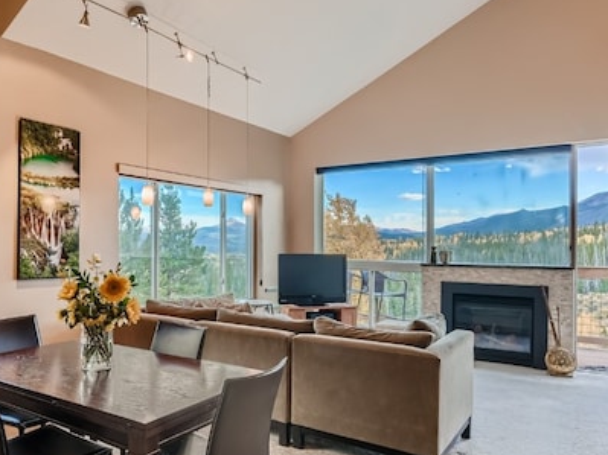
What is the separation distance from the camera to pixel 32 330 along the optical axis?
288 cm

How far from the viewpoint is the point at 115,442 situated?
1.73m

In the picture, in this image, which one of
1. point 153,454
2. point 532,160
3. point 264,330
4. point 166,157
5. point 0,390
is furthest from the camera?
point 532,160

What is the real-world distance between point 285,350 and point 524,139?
14.1 feet

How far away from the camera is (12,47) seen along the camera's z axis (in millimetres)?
3640

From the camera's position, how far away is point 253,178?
6569 millimetres

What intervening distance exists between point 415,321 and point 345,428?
832 mm

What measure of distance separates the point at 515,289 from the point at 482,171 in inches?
60.9

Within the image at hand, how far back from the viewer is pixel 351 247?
7127 mm

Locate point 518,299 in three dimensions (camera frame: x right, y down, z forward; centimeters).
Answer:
(254, 87, 597)

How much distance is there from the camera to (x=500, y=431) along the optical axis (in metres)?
3.75

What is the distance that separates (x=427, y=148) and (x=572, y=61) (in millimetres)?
1751

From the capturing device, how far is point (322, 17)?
509 centimetres

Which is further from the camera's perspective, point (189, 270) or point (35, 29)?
point (189, 270)

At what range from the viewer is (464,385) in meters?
3.35

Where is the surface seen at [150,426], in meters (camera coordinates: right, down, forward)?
(-0.56, 0.73, 1.62)

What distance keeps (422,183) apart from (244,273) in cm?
275

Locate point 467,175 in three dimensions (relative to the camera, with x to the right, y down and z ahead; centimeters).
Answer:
(208, -66, 644)

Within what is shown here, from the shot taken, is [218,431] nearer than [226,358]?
Yes

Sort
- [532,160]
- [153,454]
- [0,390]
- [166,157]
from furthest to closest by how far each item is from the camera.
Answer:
1. [532,160]
2. [166,157]
3. [0,390]
4. [153,454]

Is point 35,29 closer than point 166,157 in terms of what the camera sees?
Yes

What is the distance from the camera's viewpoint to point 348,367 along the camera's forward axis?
3.01 m

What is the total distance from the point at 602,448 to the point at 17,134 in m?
5.03
